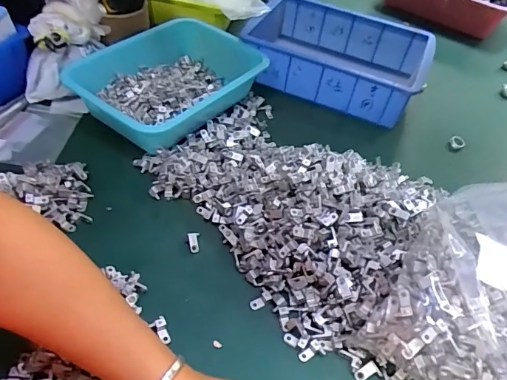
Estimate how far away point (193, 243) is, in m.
0.480
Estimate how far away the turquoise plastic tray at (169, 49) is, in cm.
65.7
